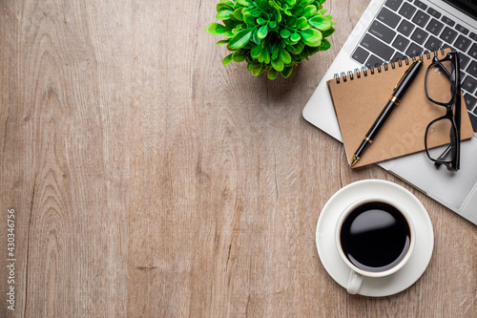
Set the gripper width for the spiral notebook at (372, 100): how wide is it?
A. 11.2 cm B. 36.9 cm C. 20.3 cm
A
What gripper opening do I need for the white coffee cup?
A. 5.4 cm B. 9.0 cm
B
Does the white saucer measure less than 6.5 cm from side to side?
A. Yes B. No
B
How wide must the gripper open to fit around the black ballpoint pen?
1.0 cm.
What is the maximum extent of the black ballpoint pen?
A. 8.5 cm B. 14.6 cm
B
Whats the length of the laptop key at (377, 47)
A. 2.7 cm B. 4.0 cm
B
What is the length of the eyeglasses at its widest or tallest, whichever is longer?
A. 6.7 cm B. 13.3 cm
B
